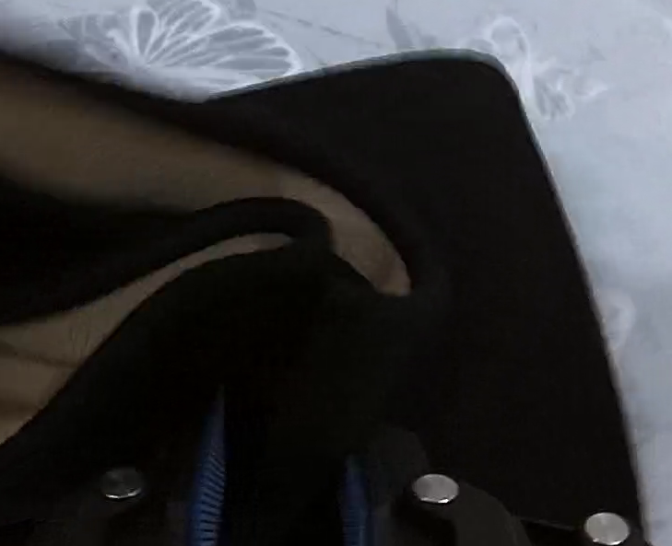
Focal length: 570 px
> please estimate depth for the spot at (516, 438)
It's 14.6 centimetres away.
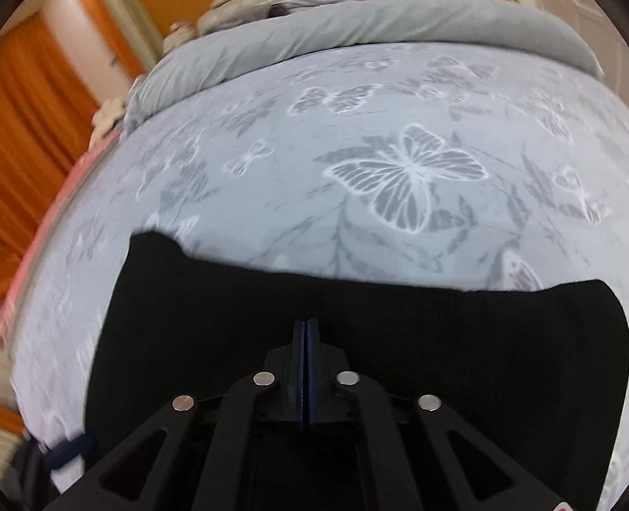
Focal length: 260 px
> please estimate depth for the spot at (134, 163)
It's 49.5 centimetres away.
